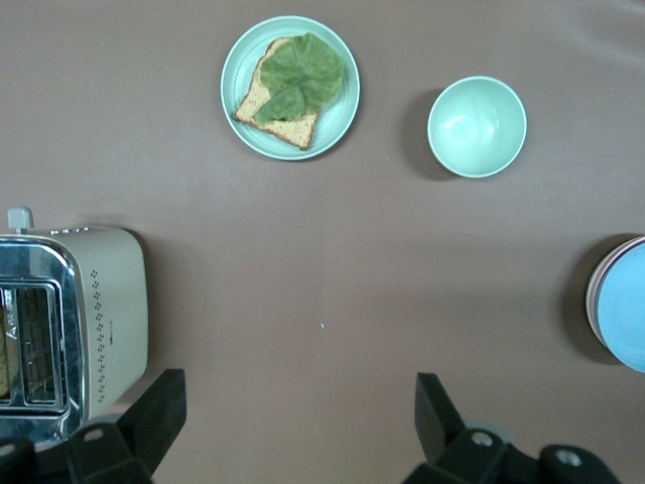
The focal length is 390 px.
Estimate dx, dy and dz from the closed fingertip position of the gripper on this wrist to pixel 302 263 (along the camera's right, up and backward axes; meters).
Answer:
(-0.025, 0.036, -0.440)

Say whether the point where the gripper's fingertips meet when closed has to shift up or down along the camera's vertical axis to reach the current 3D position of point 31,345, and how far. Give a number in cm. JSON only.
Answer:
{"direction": "down", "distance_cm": 5.6}

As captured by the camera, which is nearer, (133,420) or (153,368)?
(133,420)

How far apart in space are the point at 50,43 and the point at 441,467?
2.402 feet

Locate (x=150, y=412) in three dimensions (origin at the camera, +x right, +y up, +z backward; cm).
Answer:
(-5.5, -5.2, -12.2)

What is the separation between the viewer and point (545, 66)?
569mm

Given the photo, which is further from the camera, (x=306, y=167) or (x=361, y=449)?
(x=361, y=449)

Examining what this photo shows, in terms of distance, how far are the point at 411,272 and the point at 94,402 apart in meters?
0.459

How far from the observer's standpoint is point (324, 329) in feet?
2.019

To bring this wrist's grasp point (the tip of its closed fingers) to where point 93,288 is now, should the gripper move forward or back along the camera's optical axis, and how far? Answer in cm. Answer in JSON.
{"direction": "forward", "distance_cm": 29.5}

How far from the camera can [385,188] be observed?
0.590 m

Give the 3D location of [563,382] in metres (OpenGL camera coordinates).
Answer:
(0.383, -0.219, -0.622)

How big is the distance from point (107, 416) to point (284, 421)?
0.278 metres

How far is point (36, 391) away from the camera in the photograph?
465 millimetres

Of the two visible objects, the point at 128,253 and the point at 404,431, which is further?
the point at 404,431

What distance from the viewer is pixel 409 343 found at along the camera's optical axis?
2.024 feet

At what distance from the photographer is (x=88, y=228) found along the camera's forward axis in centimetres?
55.2

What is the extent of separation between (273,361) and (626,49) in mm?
703

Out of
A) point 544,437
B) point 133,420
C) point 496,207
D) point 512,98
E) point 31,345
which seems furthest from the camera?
point 544,437

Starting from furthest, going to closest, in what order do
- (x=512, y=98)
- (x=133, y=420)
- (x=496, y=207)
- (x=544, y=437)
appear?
(x=544, y=437) → (x=496, y=207) → (x=512, y=98) → (x=133, y=420)

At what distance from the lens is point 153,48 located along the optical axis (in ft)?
1.868

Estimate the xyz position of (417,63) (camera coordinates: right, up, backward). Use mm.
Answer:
(135, 269, -570)

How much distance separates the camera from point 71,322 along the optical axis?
1.429ft

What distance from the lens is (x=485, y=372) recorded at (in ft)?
2.039

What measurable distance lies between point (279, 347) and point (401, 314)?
0.199 m

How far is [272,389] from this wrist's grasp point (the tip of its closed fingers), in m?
0.498

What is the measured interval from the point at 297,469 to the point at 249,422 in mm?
113
